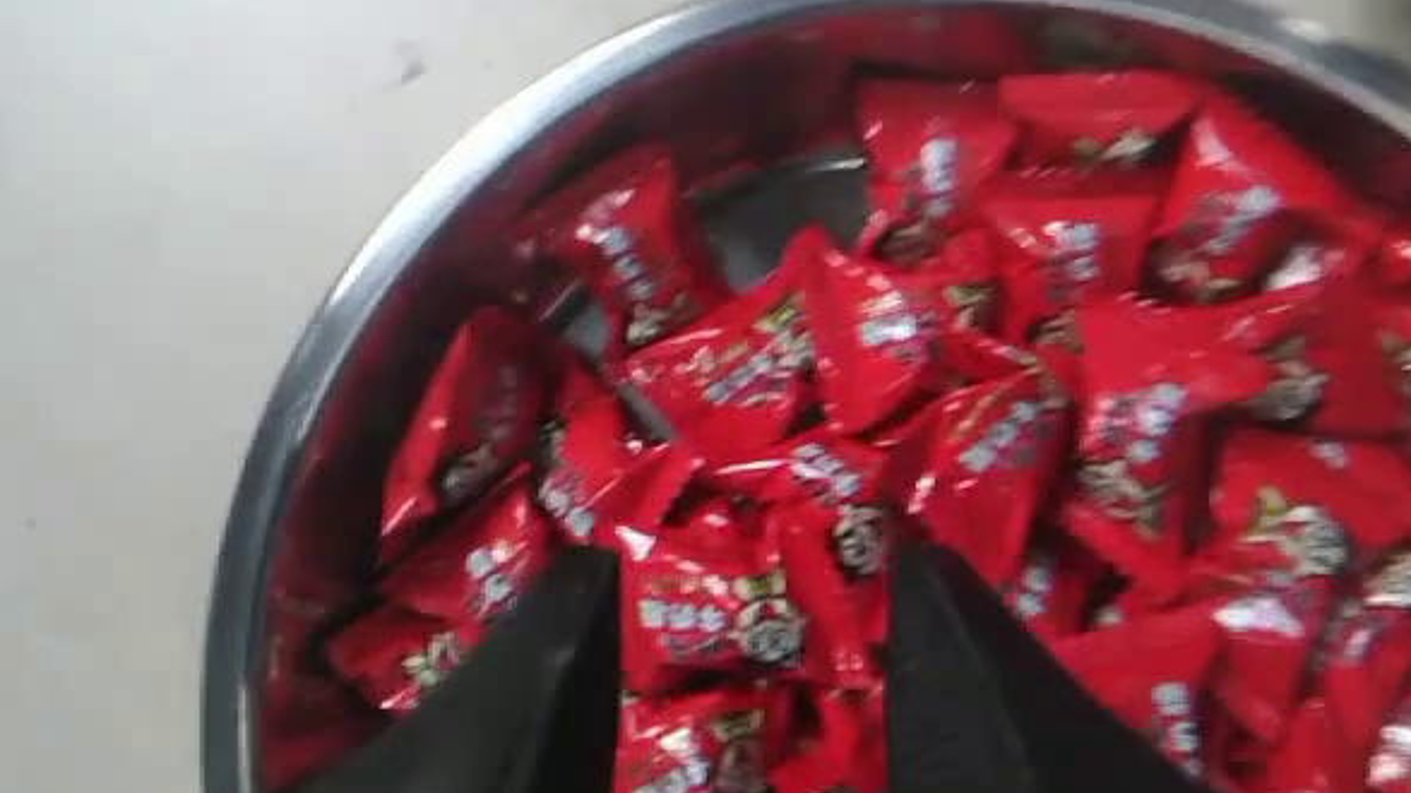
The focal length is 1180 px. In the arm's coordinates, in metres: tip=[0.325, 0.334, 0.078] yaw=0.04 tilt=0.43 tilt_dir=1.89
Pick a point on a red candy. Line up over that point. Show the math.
Red candy: at (635, 248)
Where the gripper would land: (804, 540)
Gap right in the image ≈ -0.029 m
Gap up in the image ≈ 0.047 m
Image right, in the arm's axes = (cos(yaw), sin(yaw)) = (cos(0.04), sin(0.04)) = (0.999, 0.040)
Image up, in the arm's axes = (-sin(yaw), cos(yaw)) = (-0.040, 0.999)
Move = gap right * image right + gap up * image up = -0.029 * (0.999, 0.040) + 0.047 * (-0.040, 0.999) = (-0.031, 0.046) m
Goal = tip + move = (0.325, 0.334) + (-0.031, 0.046) = (0.294, 0.380) m
Distance to move = sqrt((-0.031)^2 + 0.046^2) = 0.055 m
Lined up already (within 0.02 m)? 0.055 >= 0.02, so no
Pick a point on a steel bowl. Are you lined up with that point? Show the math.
Steel bowl: at (722, 73)
Where the gripper would land: (804, 540)
Gap right in the image ≈ -0.014 m
Gap up in the image ≈ 0.075 m
Image right, in the arm's axes = (cos(yaw), sin(yaw)) = (cos(0.04), sin(0.04)) = (0.999, 0.040)
Image up, in the arm's axes = (-sin(yaw), cos(yaw)) = (-0.040, 0.999)
Move = gap right * image right + gap up * image up = -0.014 * (0.999, 0.040) + 0.075 * (-0.040, 0.999) = (-0.017, 0.074) m
Goal = tip + move = (0.325, 0.334) + (-0.017, 0.074) = (0.308, 0.408) m
Distance to move = sqrt((-0.017)^2 + 0.074^2) = 0.076 m
Lined up (within 0.02 m)? 0.076 >= 0.02, so no
